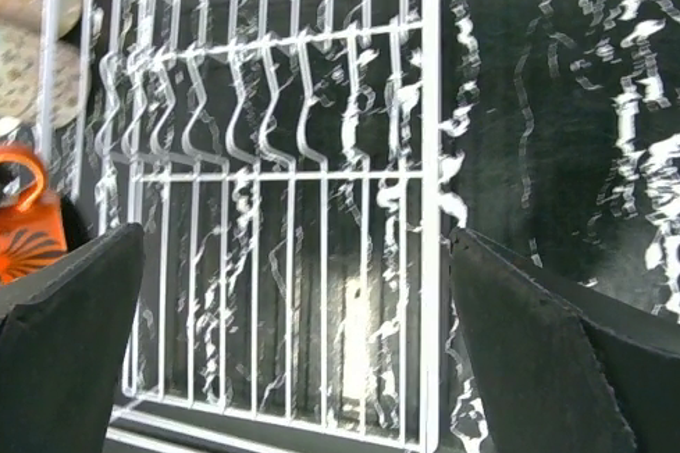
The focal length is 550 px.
the on-screen vertical direction for getting the orange handle @ (2, 154) to the squat orange-red mug @ (13, 241) is down
To bring the orange handle @ (2, 154) to the horizontal middle of the image, push it to the right.
The correct sideways move for the gripper to line up with the squat orange-red mug @ (13, 241) is to the left.
